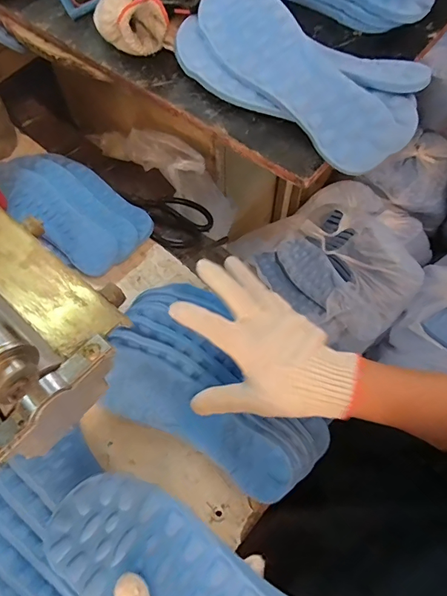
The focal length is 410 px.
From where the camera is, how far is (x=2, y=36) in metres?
0.48

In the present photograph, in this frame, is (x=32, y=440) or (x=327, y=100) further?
(x=327, y=100)

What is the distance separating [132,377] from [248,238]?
487 millimetres

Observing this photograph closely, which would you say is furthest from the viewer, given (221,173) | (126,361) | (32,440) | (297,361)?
(221,173)

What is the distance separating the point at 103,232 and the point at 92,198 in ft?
0.22

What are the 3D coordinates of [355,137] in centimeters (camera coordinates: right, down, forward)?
(11.4, -13.9, 34.9)

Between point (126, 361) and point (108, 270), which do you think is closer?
point (126, 361)

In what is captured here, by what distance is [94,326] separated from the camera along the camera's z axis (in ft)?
0.88

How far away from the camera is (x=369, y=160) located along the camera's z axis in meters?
0.35

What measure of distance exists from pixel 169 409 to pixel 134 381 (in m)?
0.04

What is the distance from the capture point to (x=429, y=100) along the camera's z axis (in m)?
1.05

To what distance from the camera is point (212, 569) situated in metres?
0.27

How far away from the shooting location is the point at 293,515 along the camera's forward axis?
0.42m

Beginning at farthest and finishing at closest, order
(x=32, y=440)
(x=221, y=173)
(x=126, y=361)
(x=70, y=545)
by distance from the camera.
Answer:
1. (x=221, y=173)
2. (x=126, y=361)
3. (x=70, y=545)
4. (x=32, y=440)

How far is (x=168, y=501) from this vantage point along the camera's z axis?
289 millimetres

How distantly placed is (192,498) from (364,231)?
598 millimetres

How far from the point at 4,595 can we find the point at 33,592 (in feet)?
0.08

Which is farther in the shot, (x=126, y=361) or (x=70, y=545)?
(x=126, y=361)

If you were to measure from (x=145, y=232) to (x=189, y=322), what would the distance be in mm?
207

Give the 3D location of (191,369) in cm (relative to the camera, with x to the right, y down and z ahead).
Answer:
(-3.2, 7.0, 40.1)

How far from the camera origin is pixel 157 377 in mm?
396

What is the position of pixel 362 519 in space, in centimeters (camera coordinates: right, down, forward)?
(13.3, 21.2, 40.7)

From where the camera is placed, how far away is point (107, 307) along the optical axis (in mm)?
275
